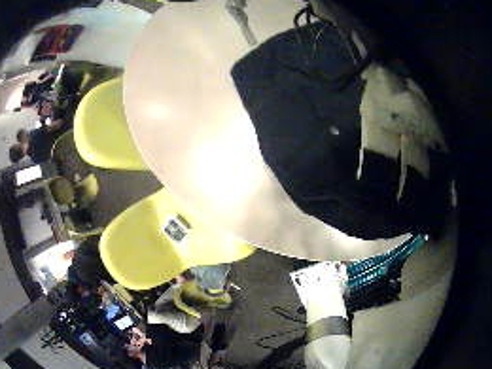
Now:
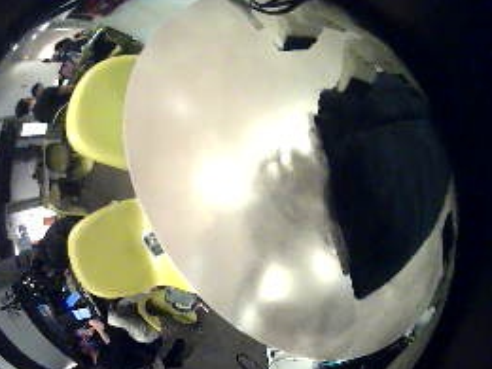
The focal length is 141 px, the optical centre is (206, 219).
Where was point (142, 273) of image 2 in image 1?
[171, 260]
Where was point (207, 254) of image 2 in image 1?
[214, 190]
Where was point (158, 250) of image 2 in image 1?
[180, 236]
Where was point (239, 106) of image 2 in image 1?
[205, 97]
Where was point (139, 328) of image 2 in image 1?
[179, 319]
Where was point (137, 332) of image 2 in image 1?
[178, 323]
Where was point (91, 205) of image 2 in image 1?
[106, 225]
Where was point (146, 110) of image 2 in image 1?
[147, 116]
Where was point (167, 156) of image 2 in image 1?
[171, 139]
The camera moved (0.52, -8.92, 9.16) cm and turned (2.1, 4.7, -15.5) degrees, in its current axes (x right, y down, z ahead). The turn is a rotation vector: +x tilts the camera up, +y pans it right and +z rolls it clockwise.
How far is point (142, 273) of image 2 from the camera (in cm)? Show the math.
In image 1: (171, 260)
Lens distortion: too large to triangulate
Depth ~ 69.7 cm
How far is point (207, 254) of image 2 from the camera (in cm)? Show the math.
In image 1: (214, 190)
Lens distortion: small
With the camera's turn undone = (214, 190) rotated by (-2.1, -4.7, 15.5) degrees = (209, 197)
Parallax in y = 197 - 254 = -57 px
Pixels from centre = 197 - 219 = -22 px
Depth = (focal length * move down - pixels from centre * move ahead) / parallax = (141 * (-8.92) - (-22) * 9.16) / (-57) = (-1257.72 - (-201.52)) / (-57) = -1056.2 / (-57) = 18.5 cm
